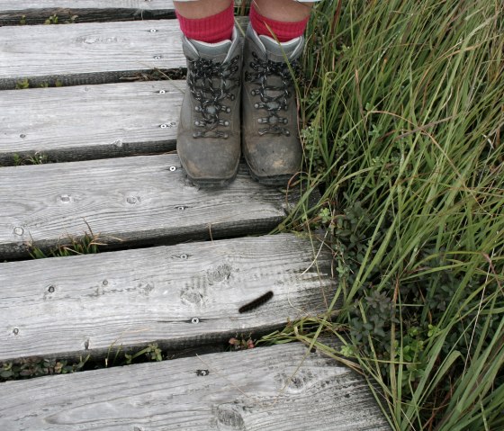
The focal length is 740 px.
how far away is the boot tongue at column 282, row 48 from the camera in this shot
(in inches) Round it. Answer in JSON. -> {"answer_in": 49}
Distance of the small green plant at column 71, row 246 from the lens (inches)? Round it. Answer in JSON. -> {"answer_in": 49}
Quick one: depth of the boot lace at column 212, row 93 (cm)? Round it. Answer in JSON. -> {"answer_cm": 128}
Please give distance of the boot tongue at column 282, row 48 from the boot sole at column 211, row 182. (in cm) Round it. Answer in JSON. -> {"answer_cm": 26}
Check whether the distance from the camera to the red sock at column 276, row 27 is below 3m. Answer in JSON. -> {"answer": true}
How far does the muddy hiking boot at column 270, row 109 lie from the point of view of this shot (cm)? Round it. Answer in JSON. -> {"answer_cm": 130}
